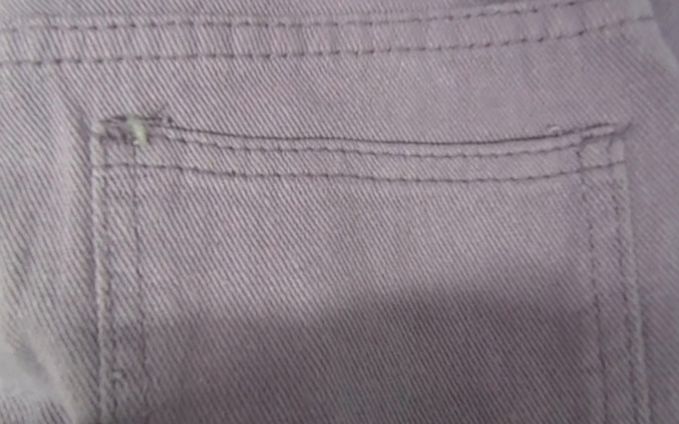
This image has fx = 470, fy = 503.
quick q: point (x=455, y=330) under 6 centimetres from the cam? Return JSON.
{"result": false}
Report the depth value at point (x=369, y=387). (Unit: centimeters) Roughly is fine. Return JSON.
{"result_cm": 11}
What is the Euclidean distance between point (x=492, y=102) and point (x=158, y=269) in centimeters? Roughly is fine. Return JSON.
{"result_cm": 9}
How far is point (x=5, y=245) to point (x=369, y=387) in centimeters? Roughly is fine. Return JSON.
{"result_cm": 9}
Give me the depth of point (x=608, y=185). (Unit: centimeters) Roughly is fine. Return JSON.
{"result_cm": 12}
